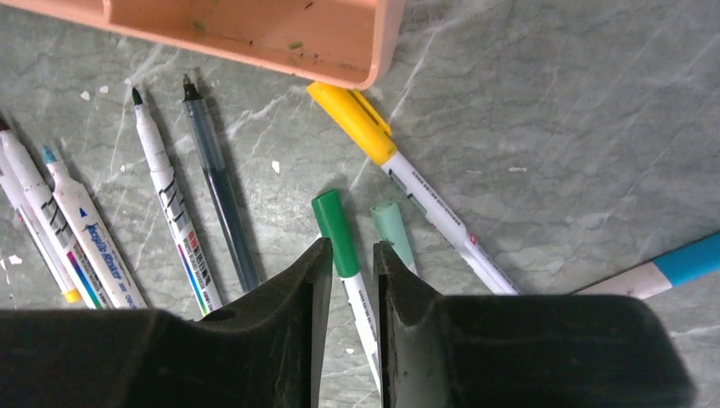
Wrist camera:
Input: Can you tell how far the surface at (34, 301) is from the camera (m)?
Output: roughly 0.224 metres
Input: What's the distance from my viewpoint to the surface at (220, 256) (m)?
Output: roughly 0.190 metres
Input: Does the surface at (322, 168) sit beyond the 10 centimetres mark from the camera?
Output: yes
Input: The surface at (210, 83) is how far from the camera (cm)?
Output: roughly 15.6 centimetres
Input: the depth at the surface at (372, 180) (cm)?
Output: roughly 16.1 centimetres
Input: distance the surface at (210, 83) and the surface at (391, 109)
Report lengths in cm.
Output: roughly 7.8 centimetres
